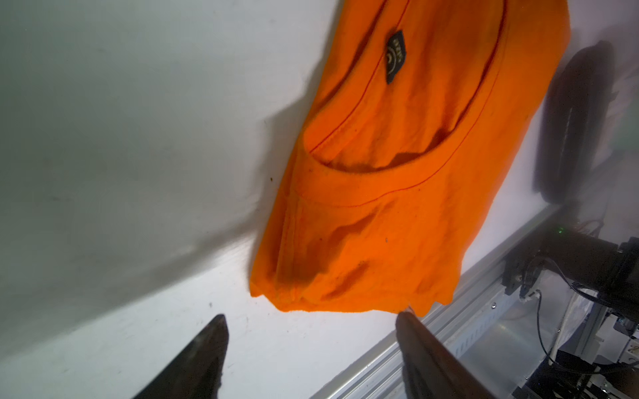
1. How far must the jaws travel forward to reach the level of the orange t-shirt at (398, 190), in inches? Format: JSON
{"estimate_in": 2.4}
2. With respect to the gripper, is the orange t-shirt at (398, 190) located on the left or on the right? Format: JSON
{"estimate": "right"}
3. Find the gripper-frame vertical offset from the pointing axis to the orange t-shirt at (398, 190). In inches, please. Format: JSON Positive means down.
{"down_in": -1.2}
